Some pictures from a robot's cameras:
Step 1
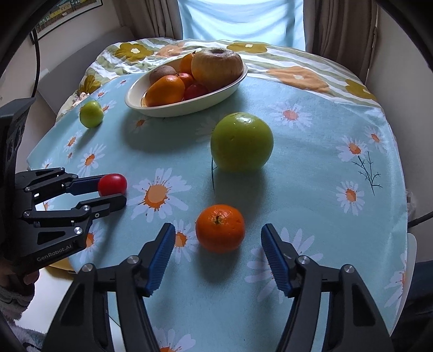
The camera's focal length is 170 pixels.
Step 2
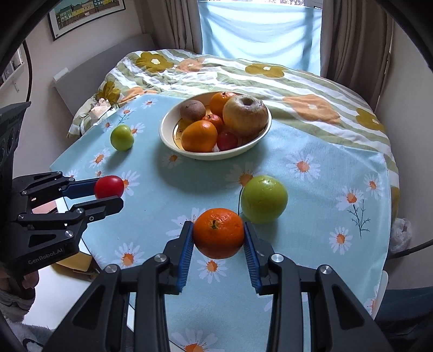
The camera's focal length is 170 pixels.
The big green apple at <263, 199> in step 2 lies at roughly 16.6 cm from the camera.
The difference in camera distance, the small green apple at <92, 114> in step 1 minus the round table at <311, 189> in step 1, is 7.4 cm.
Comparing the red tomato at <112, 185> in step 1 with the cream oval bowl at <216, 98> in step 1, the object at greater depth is the cream oval bowl.
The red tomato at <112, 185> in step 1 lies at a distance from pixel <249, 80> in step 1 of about 26.1 cm.
